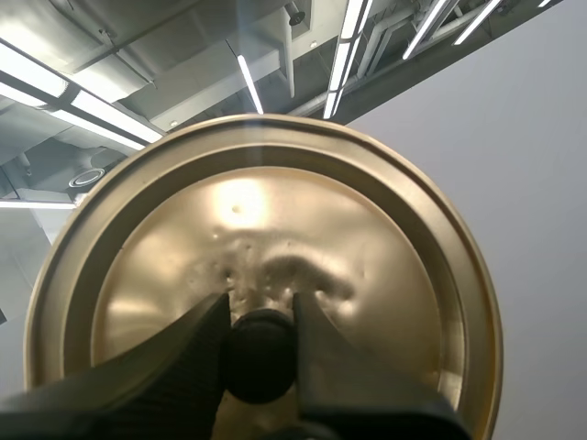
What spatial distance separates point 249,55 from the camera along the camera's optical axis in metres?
2.75

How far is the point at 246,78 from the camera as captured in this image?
3.04 metres

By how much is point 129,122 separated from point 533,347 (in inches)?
83.89

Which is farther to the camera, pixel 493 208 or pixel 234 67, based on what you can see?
pixel 234 67

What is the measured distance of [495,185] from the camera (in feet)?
1.35

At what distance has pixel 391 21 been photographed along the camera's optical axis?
290.9 cm

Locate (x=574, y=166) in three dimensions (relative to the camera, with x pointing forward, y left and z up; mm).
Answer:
(408, -318, 56)

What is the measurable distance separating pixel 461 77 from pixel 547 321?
0.30 metres

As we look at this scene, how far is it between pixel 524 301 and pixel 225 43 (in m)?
2.62

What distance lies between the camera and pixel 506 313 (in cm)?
41.0

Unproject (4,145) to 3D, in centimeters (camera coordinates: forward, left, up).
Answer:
(235.8, 195.4, 46.3)

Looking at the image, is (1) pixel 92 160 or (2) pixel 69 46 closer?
(2) pixel 69 46

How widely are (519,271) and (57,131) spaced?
288.6cm

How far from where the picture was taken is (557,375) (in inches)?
16.16

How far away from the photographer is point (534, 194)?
1.342 feet

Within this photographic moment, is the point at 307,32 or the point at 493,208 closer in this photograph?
the point at 493,208

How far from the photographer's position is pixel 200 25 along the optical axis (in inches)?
89.84
